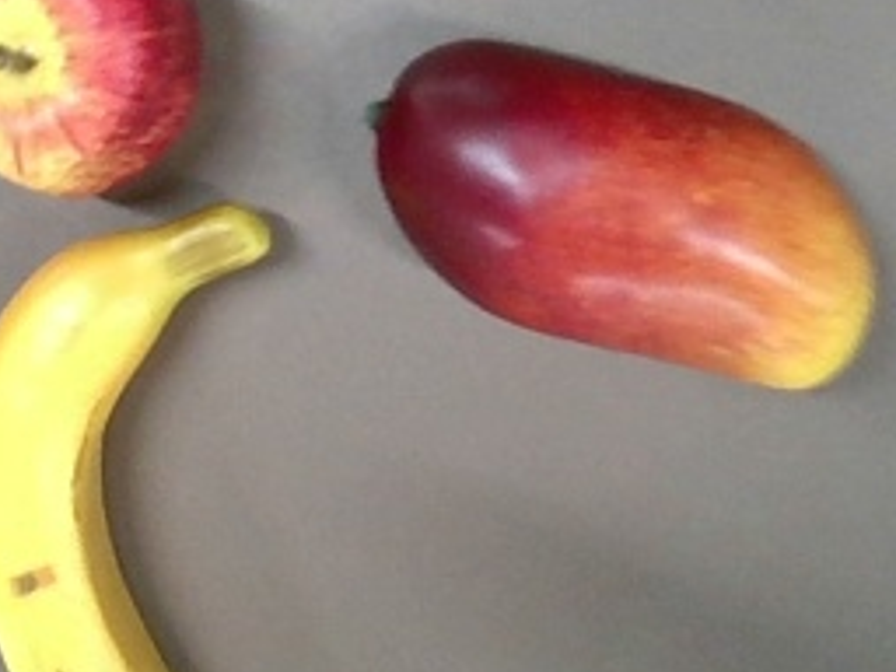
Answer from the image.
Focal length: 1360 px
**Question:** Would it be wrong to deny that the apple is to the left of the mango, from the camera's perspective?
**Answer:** Yes

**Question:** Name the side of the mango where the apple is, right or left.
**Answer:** Left

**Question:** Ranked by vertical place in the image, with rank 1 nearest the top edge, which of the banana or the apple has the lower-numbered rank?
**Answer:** The apple

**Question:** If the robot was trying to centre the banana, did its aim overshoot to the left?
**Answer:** No

